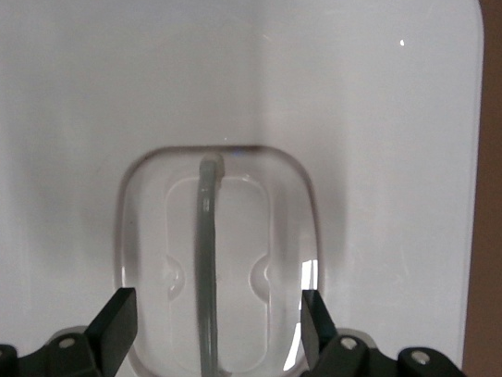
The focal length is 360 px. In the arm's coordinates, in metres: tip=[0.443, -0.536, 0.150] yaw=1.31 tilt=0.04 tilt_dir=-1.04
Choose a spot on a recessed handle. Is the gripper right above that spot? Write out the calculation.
Recessed handle: pixel (209, 268)
Going straight down, the gripper lands at: (219, 308)
Offset right in the picture ≈ -0.004 m
Offset up in the picture ≈ 0.022 m
Picture right, in the arm's axes = (cos(yaw), sin(yaw)) = (cos(1.31), sin(1.31)) = (0.258, 0.966)
Picture up, in the arm's axes = (-sin(yaw), cos(yaw)) = (-0.966, 0.258)
Move = offset right × picture right + offset up × picture up = -0.004 × (0.258, 0.966) + 0.022 × (-0.966, 0.258) = (-0.022, 0.002) m
Target = tip + move = (0.443, -0.536) + (-0.022, 0.002) = (0.421, -0.534) m
Length of the move = √((-0.022)² + 0.002²) = 0.022 m
Lined up (within 0.02 m)? 0.022 ≥ 0.02, so no
